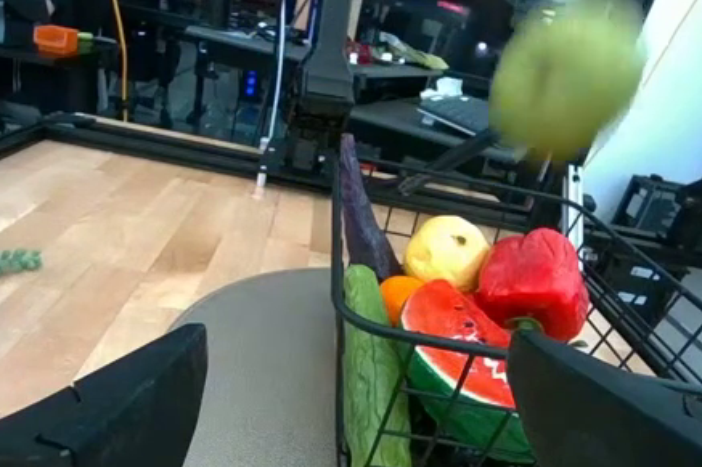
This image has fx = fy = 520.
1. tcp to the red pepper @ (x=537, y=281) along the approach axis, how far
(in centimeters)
Approx. 25.0 centimeters.
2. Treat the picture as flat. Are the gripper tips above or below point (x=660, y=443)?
Above.
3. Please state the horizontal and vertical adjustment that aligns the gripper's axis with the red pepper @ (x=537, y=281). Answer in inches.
5.9 inches to the right, then 3.4 inches down.
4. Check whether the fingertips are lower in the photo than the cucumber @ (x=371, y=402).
No.
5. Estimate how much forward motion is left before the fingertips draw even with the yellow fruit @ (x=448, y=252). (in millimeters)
Approx. 305 millimeters.
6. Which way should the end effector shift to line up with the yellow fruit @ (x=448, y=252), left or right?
Right.
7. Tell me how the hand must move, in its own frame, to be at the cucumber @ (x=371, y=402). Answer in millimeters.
23 millimeters to the right, then 122 millimeters down, then 156 millimeters forward.
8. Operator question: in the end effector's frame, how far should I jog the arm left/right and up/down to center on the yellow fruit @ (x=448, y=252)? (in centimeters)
10.0 centimeters to the right, then 8.3 centimeters down.
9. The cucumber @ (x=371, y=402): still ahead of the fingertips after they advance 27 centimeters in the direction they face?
No.
